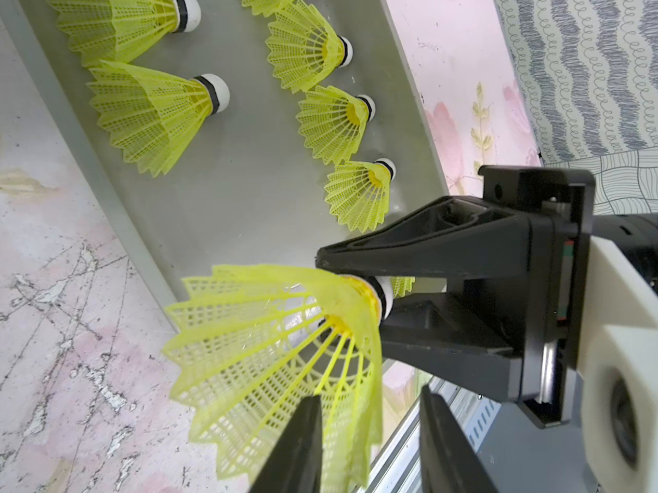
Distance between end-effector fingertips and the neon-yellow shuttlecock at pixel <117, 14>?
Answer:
9.0 inches from the fingertips.
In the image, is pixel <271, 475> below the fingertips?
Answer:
Yes.
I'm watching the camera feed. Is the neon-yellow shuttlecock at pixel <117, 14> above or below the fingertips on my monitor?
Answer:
In the picture, the neon-yellow shuttlecock at pixel <117, 14> is above the fingertips.
